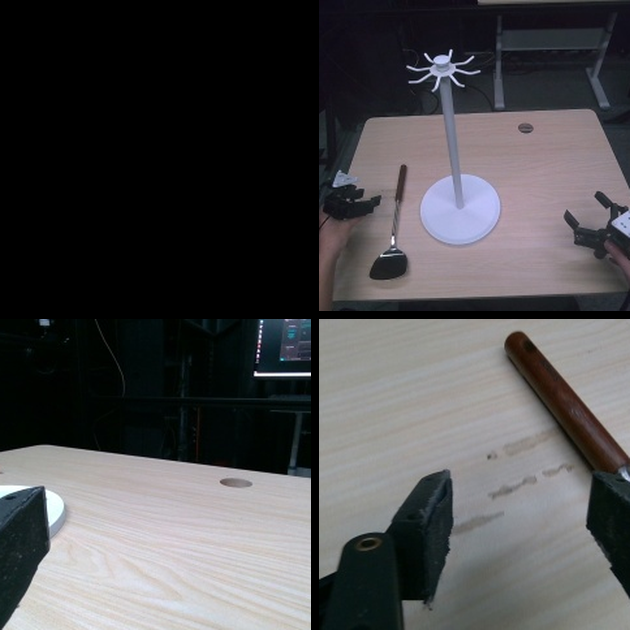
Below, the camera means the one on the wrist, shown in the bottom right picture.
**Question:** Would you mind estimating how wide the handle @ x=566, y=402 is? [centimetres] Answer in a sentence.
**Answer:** A grasp on the handle @ x=566, y=402 requires a jaw opening of about 1.8 centimetres.

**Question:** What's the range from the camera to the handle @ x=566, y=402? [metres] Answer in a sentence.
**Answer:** The camera sees the handle @ x=566, y=402 at a depth of 0.168 metres.

